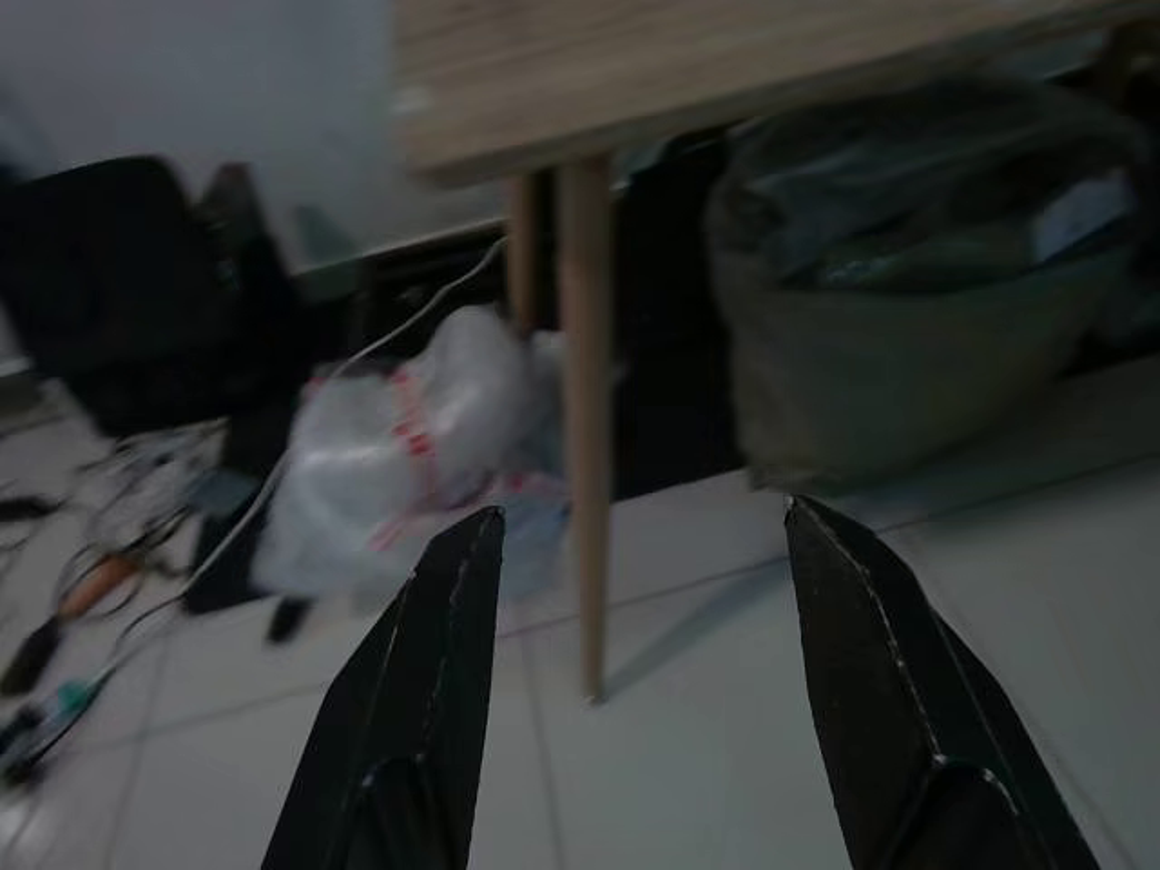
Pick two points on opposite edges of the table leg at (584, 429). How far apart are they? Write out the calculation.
Actual span ~ 4.0 cm
Opposite edges: (567, 429), (610, 429)
Span in the image = 610 - 567 = 43 px
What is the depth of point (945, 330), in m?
0.834
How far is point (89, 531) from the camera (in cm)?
119.7
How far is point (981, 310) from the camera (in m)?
0.823
